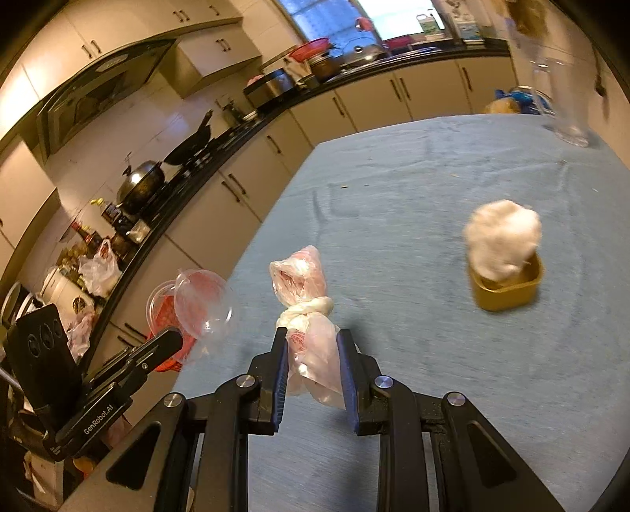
Compute the depth of the point at (x=391, y=391) in camera coordinates.
7.2 cm
what is distance of the point at (x=328, y=133) to the camera
138.0 cm
Give me the difference in range between the point at (x=173, y=101) and the point at (x=256, y=407), the first being farther.
106.0 cm
Are the camera and the point at (x=436, y=394) separated by more than 30 cm? Answer yes or no.
no
What's the distance to the point at (x=297, y=273) from the camera position?
14.5 cm
Estimate how far the point at (x=328, y=133) lies from the point at (x=391, y=391) in the physical scene.
161.2 cm
What's the depth to the point at (x=197, y=393)?
24.0 cm
What is the true 3D distance from the point at (x=256, y=407) to the point at (x=173, y=101)?
185.0 cm
